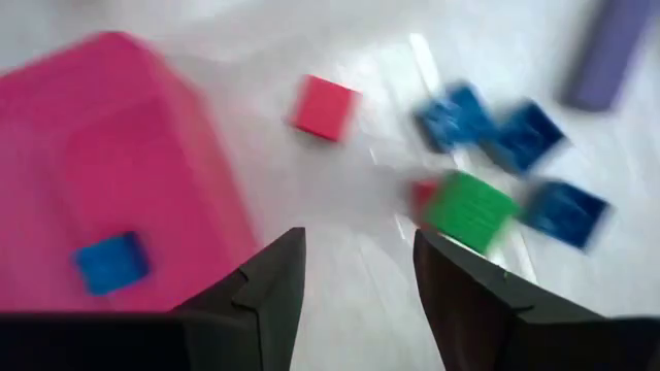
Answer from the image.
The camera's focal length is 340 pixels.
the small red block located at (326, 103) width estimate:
29 mm
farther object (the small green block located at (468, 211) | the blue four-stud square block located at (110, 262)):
The blue four-stud square block
